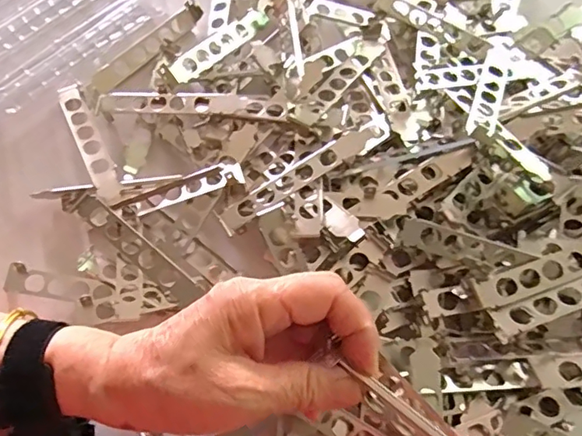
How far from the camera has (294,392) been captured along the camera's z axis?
0.245 m

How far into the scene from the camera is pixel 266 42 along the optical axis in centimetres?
44.5

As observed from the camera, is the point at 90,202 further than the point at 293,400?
Yes

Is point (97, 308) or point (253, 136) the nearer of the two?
point (97, 308)

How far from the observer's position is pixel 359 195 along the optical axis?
0.373 m

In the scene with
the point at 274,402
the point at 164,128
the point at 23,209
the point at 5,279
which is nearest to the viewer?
the point at 274,402

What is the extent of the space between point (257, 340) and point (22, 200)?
0.228 meters

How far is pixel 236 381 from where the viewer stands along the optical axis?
23.4cm

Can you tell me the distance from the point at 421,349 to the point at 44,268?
0.251m

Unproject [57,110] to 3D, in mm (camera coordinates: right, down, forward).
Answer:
(-187, -87, 403)

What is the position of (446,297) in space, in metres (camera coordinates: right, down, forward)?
(0.099, 0.053, 0.360)

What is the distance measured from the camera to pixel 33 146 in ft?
1.265

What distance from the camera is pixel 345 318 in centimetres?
25.8

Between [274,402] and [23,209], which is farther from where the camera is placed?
[23,209]

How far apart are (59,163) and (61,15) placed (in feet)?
0.511

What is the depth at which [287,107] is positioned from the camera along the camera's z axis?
39.2 cm

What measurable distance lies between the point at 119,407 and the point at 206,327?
59 mm

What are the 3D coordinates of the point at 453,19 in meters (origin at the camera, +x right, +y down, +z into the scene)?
(0.129, -0.161, 0.466)

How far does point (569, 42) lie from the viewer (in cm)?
47.4

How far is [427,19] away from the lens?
1.483ft

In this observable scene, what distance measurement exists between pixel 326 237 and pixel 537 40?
9.71 inches

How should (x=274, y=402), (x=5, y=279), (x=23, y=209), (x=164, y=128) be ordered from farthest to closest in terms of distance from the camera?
1. (x=164, y=128)
2. (x=23, y=209)
3. (x=5, y=279)
4. (x=274, y=402)

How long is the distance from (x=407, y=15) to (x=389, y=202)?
173 mm
